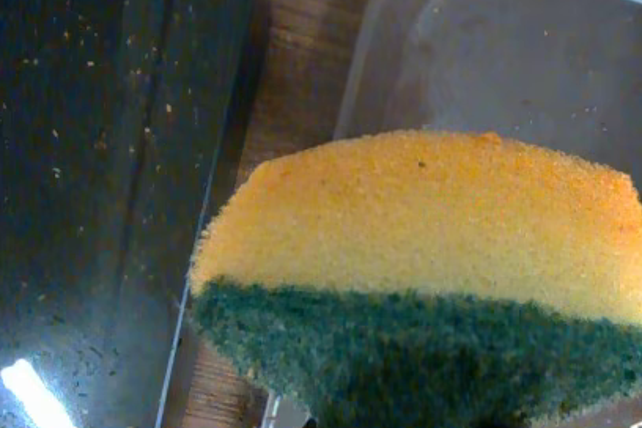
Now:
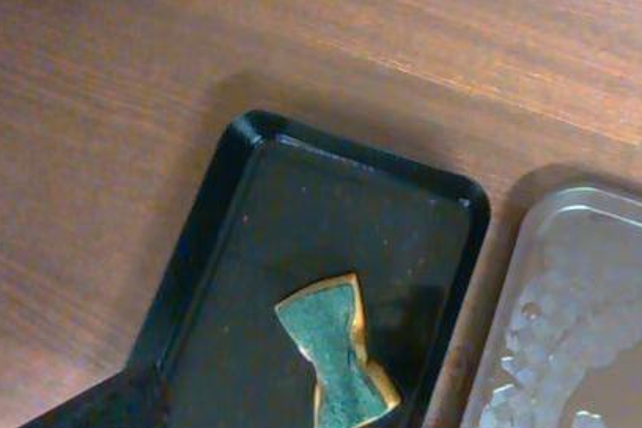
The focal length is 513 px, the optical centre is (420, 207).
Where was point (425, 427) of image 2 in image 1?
[217, 408]
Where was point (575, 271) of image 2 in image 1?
[491, 112]
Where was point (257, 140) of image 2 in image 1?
out of view
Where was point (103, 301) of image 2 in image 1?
out of view
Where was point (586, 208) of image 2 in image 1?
out of view
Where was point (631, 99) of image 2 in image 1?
out of view
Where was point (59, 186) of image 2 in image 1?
out of view
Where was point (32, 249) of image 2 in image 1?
out of view
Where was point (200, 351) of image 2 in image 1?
out of view
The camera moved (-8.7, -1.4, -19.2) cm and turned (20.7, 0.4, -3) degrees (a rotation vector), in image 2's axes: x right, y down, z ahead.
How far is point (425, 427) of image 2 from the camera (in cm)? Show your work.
In image 1: (217, 408)
Lens distortion: small
Without the rotation = (217, 408) rotated by (-20.7, -0.4, 3) degrees = (143, 656)
Parallax in x = 143 − 425 = -282 px
Pixels from centre = 143 − 420 = -277 px
Depth = (focal length × move right − pixels from centre × move ahead) ÷ parallax = (513 × (-8.7) − (-277) × (-19.2)) ÷ (-282) = (-4463.1 − 5318.4) ÷ (-282) = -9781.5 ÷ (-282) = 34.7 cm
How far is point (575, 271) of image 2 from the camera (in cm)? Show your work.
In image 1: (491, 112)
Lens distortion: small
Without the rotation = (491, 112) rotated by (-20.7, -0.4, 3) degrees = (487, 303)
Parallax in x = 487 − 575 = -88 px
Pixels from centre = 487 − 420 = 67 px
Depth = (focal length × move right − pixels from centre × move ahead) ÷ parallax = (513 × (-8.7) − 67 × (-19.2)) ÷ (-88) = (-4463.1 − (-1286.4)) ÷ (-88) = -3176.7 ÷ (-88) = 36.1 cm
